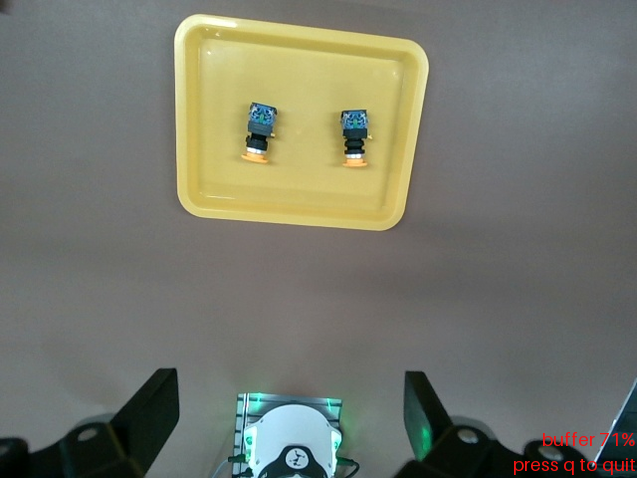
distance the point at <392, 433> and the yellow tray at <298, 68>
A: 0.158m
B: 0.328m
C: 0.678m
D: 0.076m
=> C: 0.678m
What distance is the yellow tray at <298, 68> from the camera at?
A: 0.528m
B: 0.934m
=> A: 0.528m
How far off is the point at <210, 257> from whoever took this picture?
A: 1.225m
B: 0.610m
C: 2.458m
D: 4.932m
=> B: 0.610m
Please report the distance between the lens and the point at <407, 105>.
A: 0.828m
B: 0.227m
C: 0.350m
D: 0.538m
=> D: 0.538m
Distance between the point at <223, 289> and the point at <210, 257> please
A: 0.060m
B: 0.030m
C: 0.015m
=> A: 0.060m
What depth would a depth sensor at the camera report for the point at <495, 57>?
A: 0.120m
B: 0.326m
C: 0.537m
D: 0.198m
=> C: 0.537m
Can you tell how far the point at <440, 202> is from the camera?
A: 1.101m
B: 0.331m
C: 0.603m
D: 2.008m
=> C: 0.603m
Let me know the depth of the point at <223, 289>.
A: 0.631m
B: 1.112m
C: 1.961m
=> A: 0.631m
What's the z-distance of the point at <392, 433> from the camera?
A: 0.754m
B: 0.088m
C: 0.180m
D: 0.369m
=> A: 0.754m
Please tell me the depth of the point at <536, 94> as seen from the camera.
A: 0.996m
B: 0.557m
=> B: 0.557m
